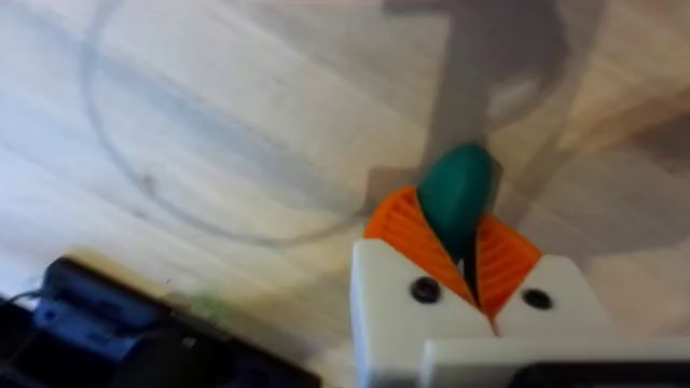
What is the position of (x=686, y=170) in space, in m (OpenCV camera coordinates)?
(0.161, -0.013, 0.184)

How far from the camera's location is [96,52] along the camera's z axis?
0.19 metres

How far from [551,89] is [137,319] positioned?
0.912 feet

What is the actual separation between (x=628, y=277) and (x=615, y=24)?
5.33 inches

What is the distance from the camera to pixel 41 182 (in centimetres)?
22.7

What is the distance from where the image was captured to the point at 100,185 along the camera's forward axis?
22.4 centimetres

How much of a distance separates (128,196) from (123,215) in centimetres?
1.4

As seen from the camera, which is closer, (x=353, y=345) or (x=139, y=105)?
(x=139, y=105)

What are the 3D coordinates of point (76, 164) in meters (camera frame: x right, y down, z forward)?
(-0.148, -0.019, 0.218)

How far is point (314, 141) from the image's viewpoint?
7.75 inches

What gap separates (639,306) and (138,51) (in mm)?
298

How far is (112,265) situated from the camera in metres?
0.25

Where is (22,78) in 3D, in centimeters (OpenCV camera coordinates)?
(-16.0, -6.0, 19.6)

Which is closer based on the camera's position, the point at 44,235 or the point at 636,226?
the point at 636,226

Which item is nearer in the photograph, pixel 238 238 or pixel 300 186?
pixel 300 186

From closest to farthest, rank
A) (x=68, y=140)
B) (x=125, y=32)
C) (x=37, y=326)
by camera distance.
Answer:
(x=125, y=32)
(x=68, y=140)
(x=37, y=326)

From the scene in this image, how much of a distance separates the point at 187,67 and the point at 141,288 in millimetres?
156

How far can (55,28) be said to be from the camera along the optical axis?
183mm

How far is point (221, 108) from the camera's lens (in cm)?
19.3

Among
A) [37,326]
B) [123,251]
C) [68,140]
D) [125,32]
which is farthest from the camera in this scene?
[37,326]

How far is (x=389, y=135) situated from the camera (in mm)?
191

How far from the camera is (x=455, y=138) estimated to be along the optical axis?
188 millimetres

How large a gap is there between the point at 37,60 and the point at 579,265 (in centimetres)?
29.8
